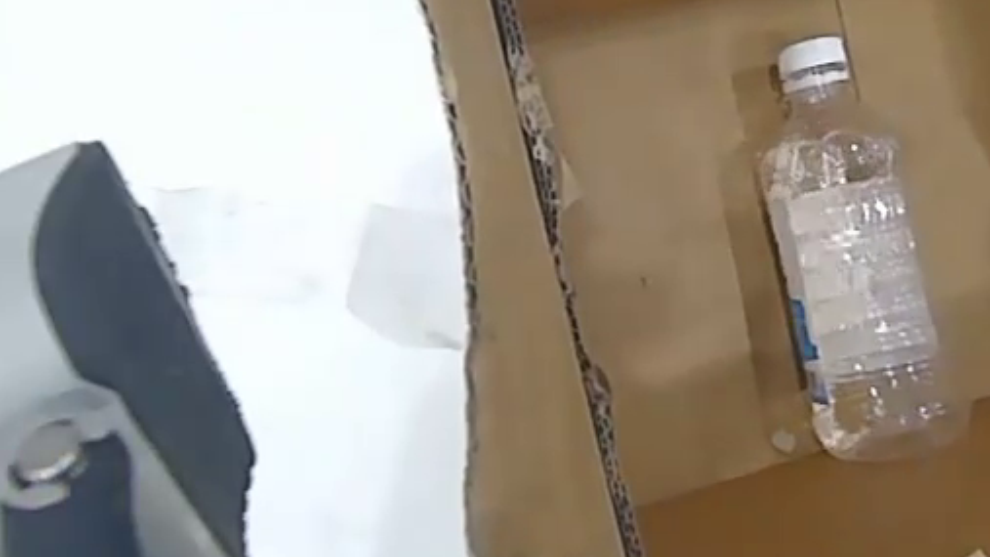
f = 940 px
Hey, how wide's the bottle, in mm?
About 61 mm
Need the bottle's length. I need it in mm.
About 182 mm
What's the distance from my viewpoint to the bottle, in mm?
About 400 mm
